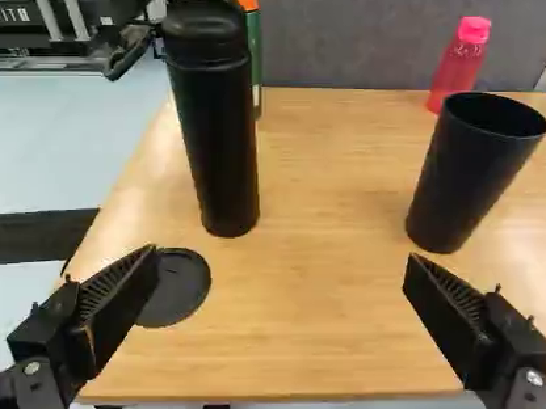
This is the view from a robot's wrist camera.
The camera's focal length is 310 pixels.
So which is further, point (477, 252) or point (85, 75)?

point (85, 75)

So which is further, point (491, 253) or point (366, 317)?

point (491, 253)

So which is further, point (305, 201) or point (208, 264)?

point (305, 201)

